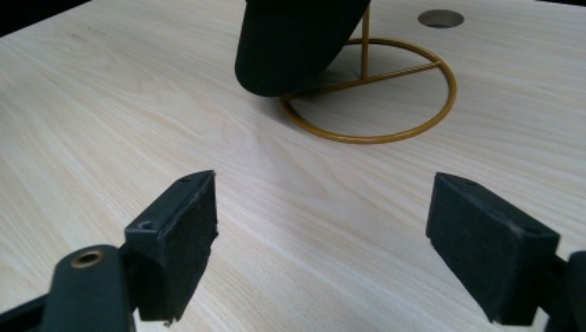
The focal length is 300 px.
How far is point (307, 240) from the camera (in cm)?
18.6
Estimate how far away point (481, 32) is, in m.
0.317
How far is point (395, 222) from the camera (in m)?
0.186
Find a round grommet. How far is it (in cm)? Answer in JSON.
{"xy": [441, 18], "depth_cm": 34.6}
